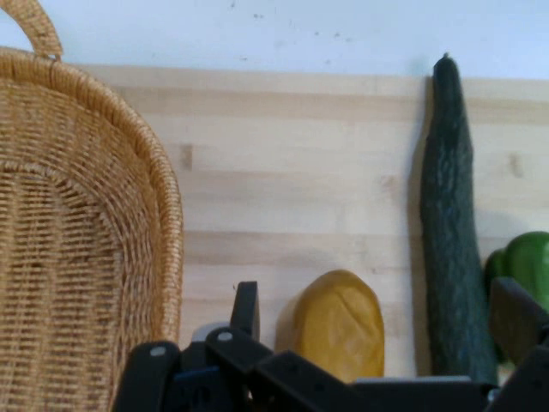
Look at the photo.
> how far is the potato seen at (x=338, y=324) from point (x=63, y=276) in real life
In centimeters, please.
17.9 cm.
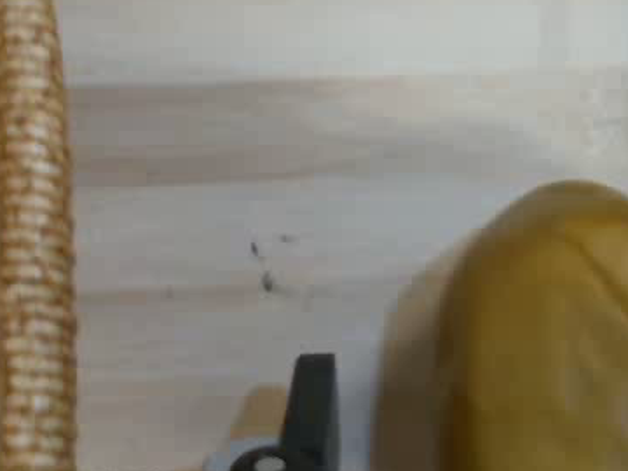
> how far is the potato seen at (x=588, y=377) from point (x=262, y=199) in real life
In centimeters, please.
9.2 cm.
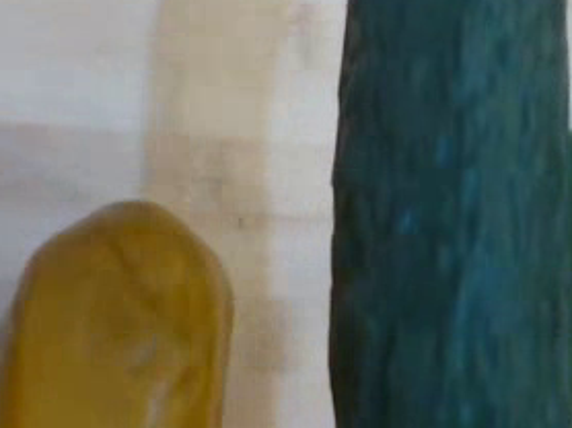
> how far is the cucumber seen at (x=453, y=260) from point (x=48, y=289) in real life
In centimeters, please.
15.1 cm.
